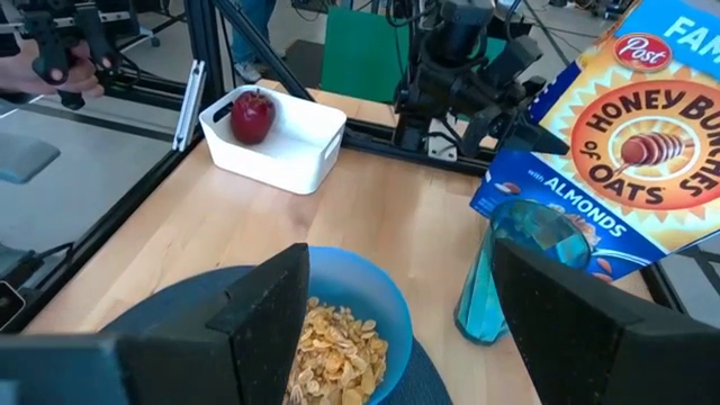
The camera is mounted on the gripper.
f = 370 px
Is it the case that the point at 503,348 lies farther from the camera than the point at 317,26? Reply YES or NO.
NO.
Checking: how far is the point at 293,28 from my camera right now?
3.09 m.
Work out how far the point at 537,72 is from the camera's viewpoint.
3.03 m.
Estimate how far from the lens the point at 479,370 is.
0.39 m.
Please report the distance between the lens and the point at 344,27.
1.66 m.
